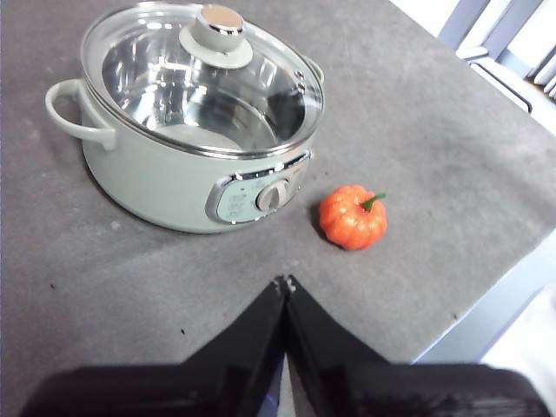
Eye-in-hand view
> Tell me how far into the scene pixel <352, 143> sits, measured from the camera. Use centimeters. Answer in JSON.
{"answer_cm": 63.1}
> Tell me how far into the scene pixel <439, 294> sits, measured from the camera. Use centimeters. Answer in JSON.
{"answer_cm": 49.6}
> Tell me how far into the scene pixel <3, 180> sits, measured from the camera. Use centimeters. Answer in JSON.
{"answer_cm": 41.6}
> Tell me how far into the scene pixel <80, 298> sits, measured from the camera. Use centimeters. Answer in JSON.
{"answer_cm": 36.8}
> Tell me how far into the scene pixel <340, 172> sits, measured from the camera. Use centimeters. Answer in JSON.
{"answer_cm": 58.2}
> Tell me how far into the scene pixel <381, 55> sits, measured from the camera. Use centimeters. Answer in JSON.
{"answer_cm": 84.8}
